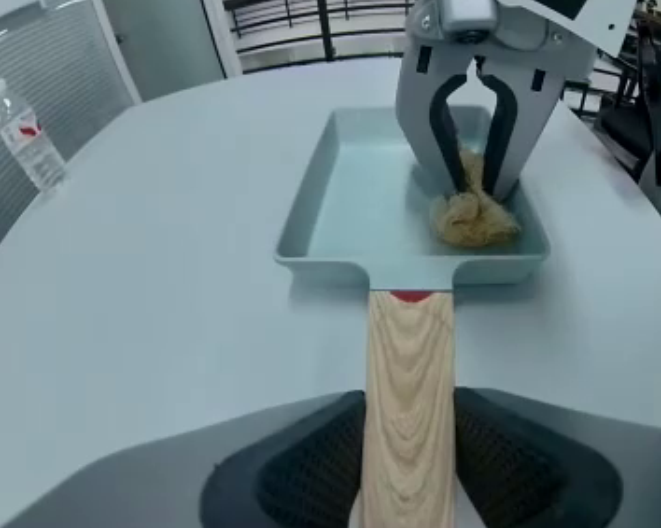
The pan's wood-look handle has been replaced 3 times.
Does the spot at pixel (x=602, y=196) sit beyond the 3 inches mark from the camera? True or false? true
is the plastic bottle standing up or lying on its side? It's standing upright.
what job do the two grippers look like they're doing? One gripper holds the pan by its handle while the other handles a tan, noodle-like clump in it.
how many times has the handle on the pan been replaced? 3 times
Need the farther of the spot at pixel (x=402, y=413) and the square grey-green pan @ (x=359, y=196) from the camera. square grey-green pan @ (x=359, y=196)
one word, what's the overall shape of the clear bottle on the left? Cylindrical
From the camera, how far is the spot at pixel (x=260, y=45) in inches? Just the number. 76.6
